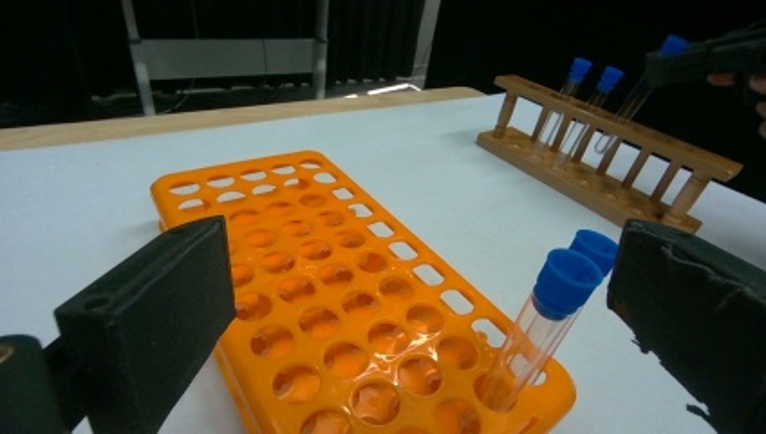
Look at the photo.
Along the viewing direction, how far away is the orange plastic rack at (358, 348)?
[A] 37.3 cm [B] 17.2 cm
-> B
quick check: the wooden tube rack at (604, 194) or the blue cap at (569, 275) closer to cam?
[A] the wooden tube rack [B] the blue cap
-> B
